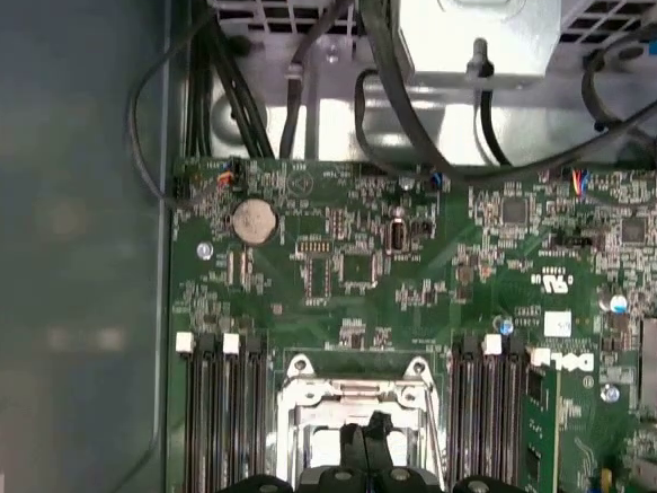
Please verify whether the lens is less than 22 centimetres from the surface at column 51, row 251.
yes

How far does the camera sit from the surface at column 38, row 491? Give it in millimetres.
122 millimetres

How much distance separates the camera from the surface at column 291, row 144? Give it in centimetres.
22.9 centimetres

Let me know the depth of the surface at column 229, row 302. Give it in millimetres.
213 millimetres

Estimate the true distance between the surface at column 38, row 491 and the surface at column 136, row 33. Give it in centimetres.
16.3 centimetres

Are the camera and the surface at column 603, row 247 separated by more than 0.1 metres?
yes

